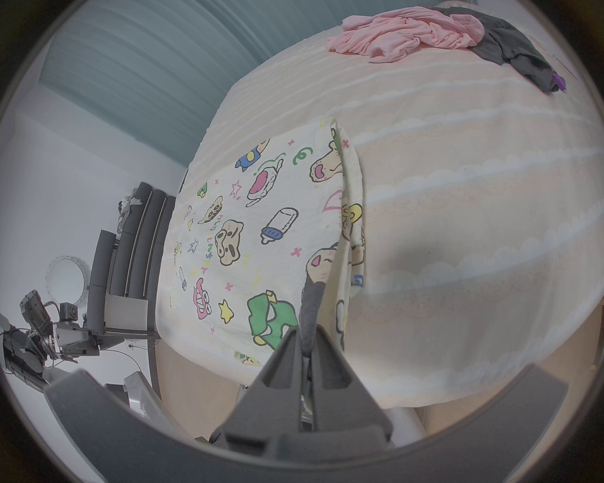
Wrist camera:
i need the depth for the spot at (236, 135) It's roughly 34.1 cm from the lens.
If you measured from the camera, how much farther would the spot at (201, 260) be than the spot at (408, 345)? 7.7 cm farther.
Range to the spot at (419, 234)? That's 10.6 cm.
Give the depth of the spot at (206, 155) relative to the camera. Roughly 42.1 cm.
Which has the larger distance to the camera, the spot at (318, 208) or the spot at (162, 196)? My answer is the spot at (162, 196).
Quick check: how far is the spot at (201, 260) from the spot at (408, 345)? Estimated: 20.7 cm.
Distance between the spot at (236, 135) and the spot at (206, 155) please Close to 15.3 cm.
